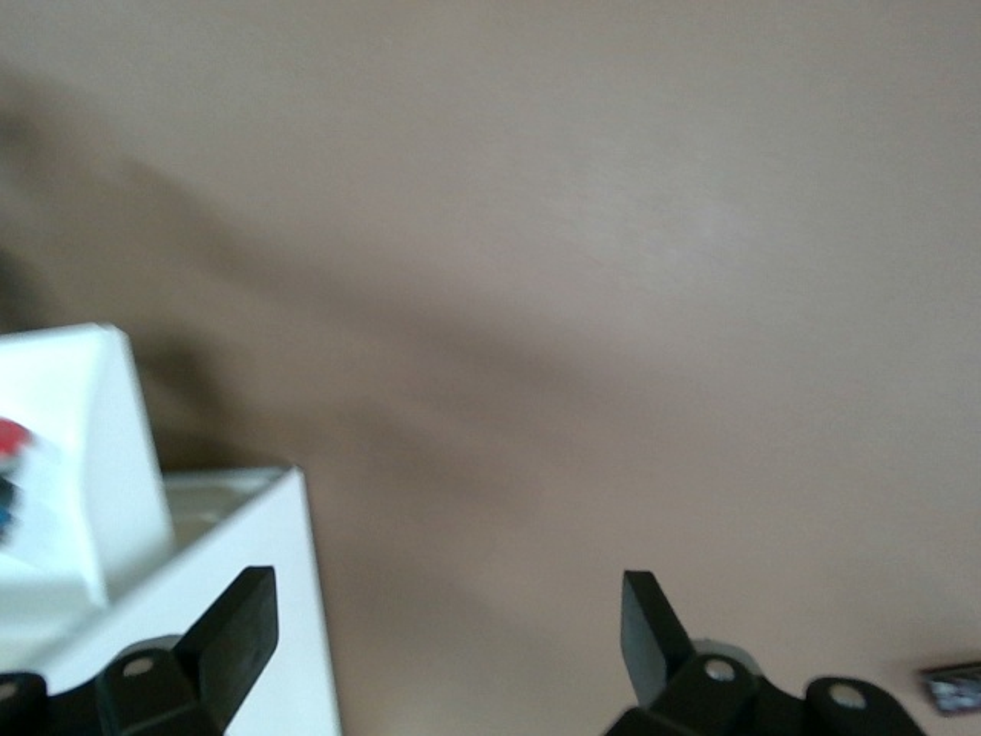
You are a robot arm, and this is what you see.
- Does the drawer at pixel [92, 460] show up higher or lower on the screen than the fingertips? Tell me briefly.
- The drawer at pixel [92, 460] is higher in the 2D image.
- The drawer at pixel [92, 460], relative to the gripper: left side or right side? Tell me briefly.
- I'd say left.
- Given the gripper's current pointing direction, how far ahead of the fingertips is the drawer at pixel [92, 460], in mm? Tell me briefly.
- Roughly 145 millimetres ahead of the tips.
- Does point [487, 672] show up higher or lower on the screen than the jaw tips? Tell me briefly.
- In the picture, point [487, 672] appears lower than the jaw tips.
